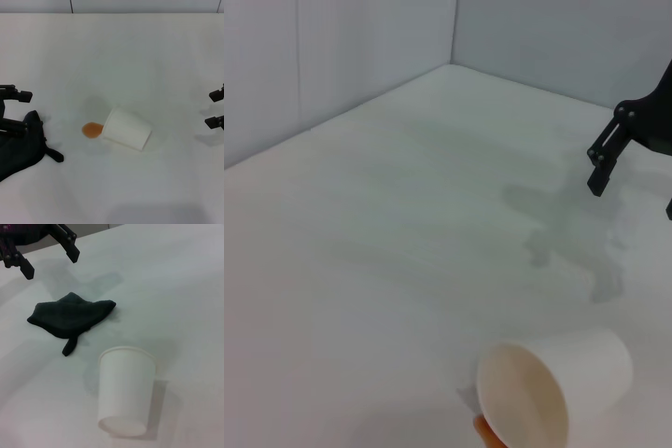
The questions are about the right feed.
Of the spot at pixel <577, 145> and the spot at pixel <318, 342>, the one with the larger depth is the spot at pixel <577, 145>.
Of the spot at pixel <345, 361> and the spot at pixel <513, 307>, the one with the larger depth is the spot at pixel <513, 307>.
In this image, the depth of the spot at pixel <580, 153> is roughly 29.0 inches.
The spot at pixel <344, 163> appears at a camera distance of 24.5 inches.
